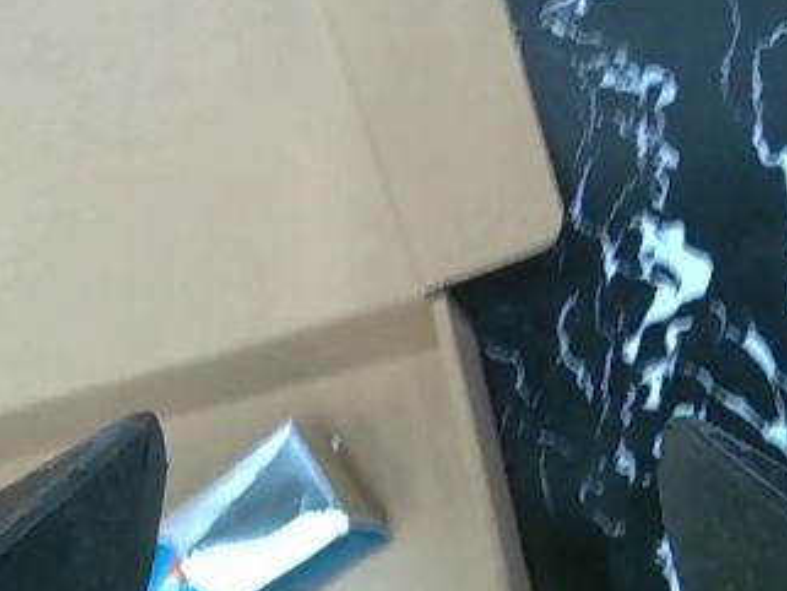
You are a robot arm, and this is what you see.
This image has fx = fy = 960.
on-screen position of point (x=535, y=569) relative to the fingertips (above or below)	below
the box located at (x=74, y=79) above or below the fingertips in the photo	above
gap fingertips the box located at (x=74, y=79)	22.9 cm
